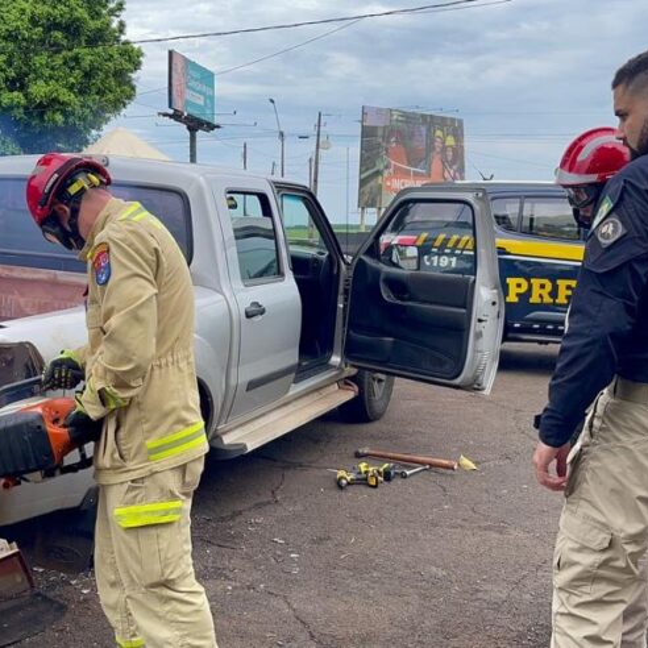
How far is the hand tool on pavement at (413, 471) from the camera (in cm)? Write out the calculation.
Endpoints: (398, 476), (429, 467)
True size ≈ 21.6 cm
Apparent size = √((429 − 398)² + (476 − 467)²) = 32 px
Focal length ≈ 860 px
Depth = focal length × true size ÷ apparent size = 860 × 21.6 ÷ 32 = 580.5 cm
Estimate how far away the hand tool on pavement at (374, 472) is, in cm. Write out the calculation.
Endpoints: (357, 471), (395, 472)
True size ≈ 23.7 cm
Apparent size = √((395 − 357)² + (472 − 471)²) = 38 px
Depth = focal length × true size ÷ apparent size = 860 × 23.7 ÷ 38 = 536.4 cm
